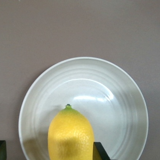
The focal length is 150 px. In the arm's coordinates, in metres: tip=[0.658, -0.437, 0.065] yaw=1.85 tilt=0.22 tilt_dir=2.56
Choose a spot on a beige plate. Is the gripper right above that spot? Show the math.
Beige plate: pixel (127, 99)
Going straight down, the gripper lands at: (48, 143)
Gap right in the picture ≈ 0.133 m
Gap up in the picture ≈ 0.053 m
Picture right, in the arm's axes = (cos(yaw), sin(yaw)) = (cos(1.85), sin(1.85)) = (-0.276, 0.961)
Picture up, in the arm's axes = (-sin(yaw), cos(yaw)) = (-0.961, -0.276)
Move = gap right × picture right + gap up × picture up = 0.133 × (-0.276, 0.961) + 0.053 × (-0.961, -0.276) = (-0.088, 0.113) m
New position = tip + move = (0.658, -0.437) + (-0.088, 0.113) = (0.570, -0.324) m
Distance to move = √((-0.088)² + 0.113²) = 0.143 m
Lined up (within 0.02 m)? 0.143 ≥ 0.02, so no
